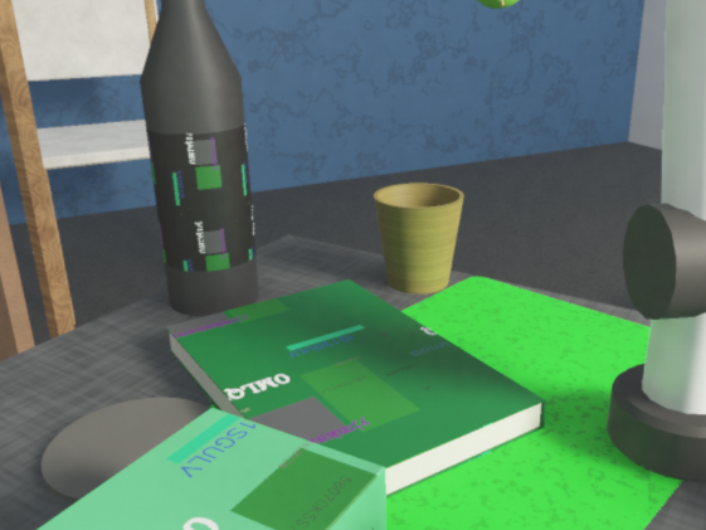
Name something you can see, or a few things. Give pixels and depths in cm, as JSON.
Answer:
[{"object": "cup", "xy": [418, 234], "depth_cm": 61.1}, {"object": "book", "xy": [356, 382], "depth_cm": 46.4}]

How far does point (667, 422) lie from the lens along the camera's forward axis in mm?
385

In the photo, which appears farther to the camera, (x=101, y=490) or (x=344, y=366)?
(x=344, y=366)

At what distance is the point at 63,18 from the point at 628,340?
203.8cm

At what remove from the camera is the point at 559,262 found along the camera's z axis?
2364mm

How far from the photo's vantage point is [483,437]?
1.377 feet

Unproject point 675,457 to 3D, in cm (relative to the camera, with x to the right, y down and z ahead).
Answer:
(17.4, 10.4, 38.6)

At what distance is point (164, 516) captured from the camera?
291 millimetres

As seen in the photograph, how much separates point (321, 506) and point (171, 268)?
0.354 metres

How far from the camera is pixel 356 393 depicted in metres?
0.452

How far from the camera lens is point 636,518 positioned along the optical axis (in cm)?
36.7

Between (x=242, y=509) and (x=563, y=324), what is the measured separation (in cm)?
35.7

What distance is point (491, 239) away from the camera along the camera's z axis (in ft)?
8.478

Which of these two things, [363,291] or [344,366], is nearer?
[344,366]

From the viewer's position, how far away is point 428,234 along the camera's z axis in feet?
2.006

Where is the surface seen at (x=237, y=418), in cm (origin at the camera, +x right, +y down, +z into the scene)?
(-5.5, 7.3, 35.3)

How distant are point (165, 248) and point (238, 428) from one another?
11.45 inches
